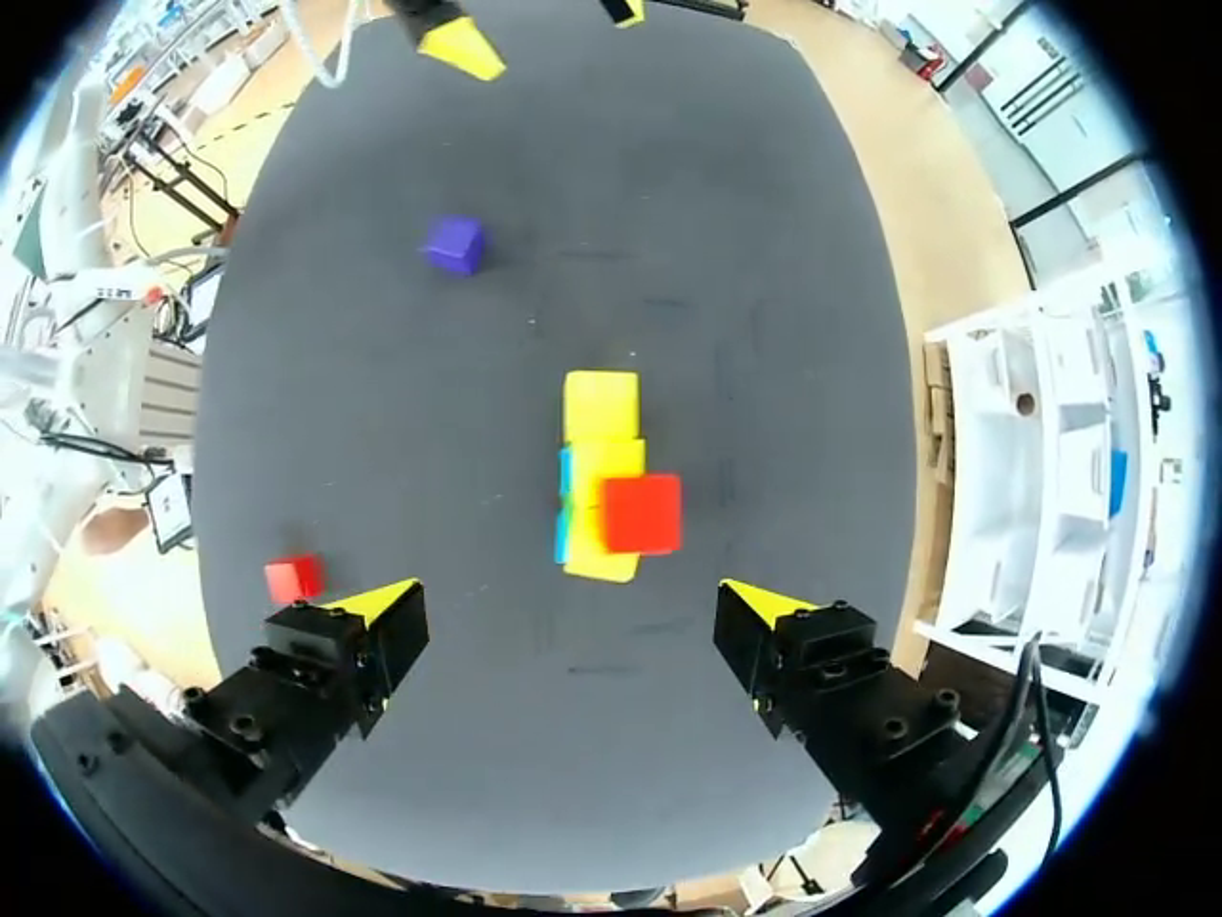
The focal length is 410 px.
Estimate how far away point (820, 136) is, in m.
0.299
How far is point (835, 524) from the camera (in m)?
0.279
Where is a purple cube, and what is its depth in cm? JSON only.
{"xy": [455, 237], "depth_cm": 23.7}
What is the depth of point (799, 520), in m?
0.276
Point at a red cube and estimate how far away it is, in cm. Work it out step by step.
Location: (642, 507)
Edge pixels: (602, 513), (680, 513)
Size in pixels = 680 - 602 = 78 px
True size ≈ 3.0 cm
Depth = focal length × true size / size in pixels = 410 × 3.0 / 78 = 15.8 cm
